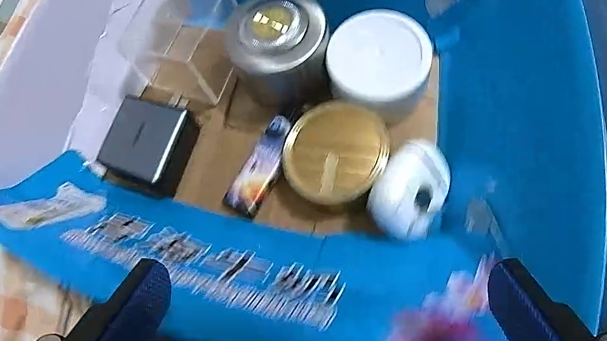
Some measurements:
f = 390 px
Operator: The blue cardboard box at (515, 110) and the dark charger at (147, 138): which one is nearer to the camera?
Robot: The blue cardboard box
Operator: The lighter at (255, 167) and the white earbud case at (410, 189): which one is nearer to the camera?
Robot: The white earbud case
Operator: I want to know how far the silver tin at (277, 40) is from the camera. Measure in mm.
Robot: 231 millimeters
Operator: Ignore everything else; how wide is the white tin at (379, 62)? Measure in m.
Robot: 0.065 meters
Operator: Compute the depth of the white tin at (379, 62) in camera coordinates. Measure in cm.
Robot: 23.1 centimeters
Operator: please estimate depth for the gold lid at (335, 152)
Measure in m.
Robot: 0.227 meters
